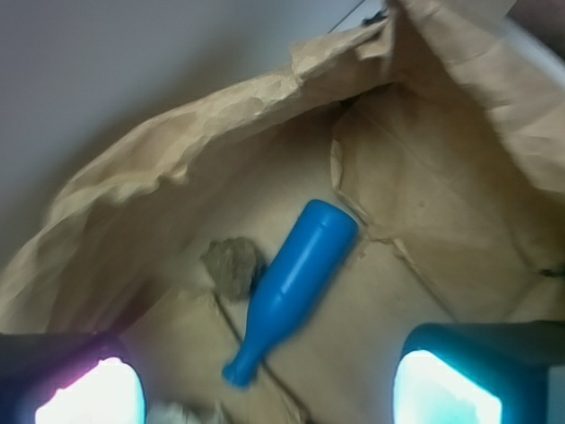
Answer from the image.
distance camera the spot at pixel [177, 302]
21.0 cm.
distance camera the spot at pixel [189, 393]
20.0 cm.
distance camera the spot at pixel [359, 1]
23.4 cm.
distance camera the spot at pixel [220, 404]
19.8 cm.
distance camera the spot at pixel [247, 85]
13.0 cm.
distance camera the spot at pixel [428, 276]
21.0 cm.
